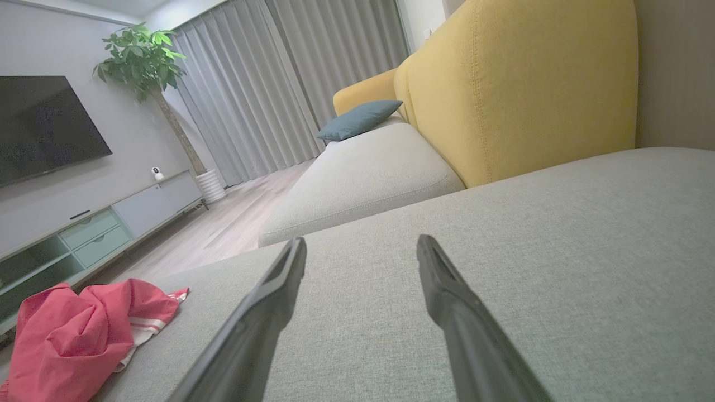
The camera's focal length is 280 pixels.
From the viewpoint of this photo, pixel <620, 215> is 26 centimeters away.
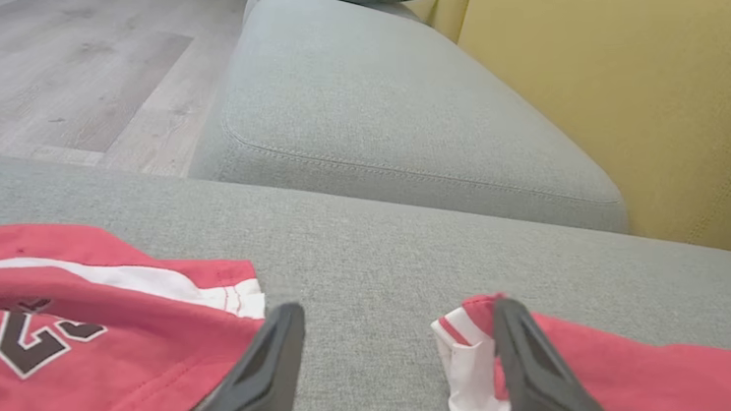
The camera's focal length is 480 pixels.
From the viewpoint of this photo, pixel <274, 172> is 52 centimeters away.
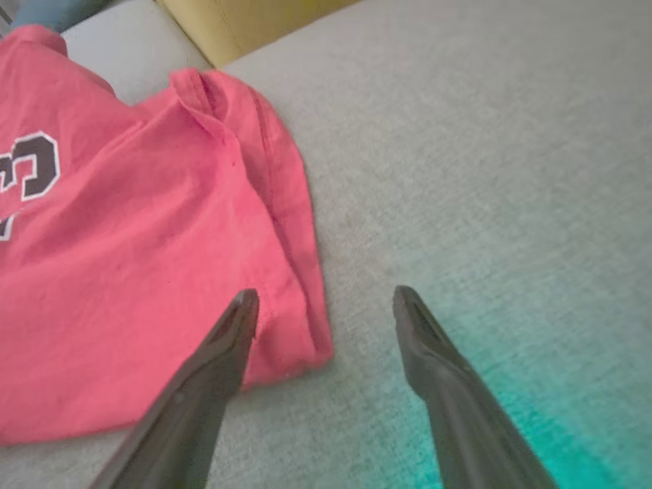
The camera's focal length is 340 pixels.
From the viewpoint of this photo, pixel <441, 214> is 12 centimeters away.
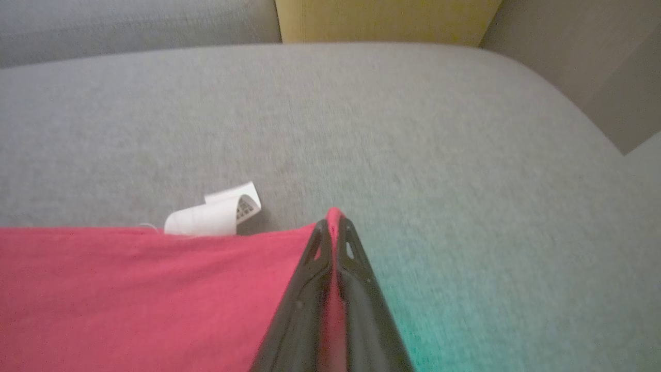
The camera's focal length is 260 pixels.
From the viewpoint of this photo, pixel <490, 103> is 21 centimeters away.
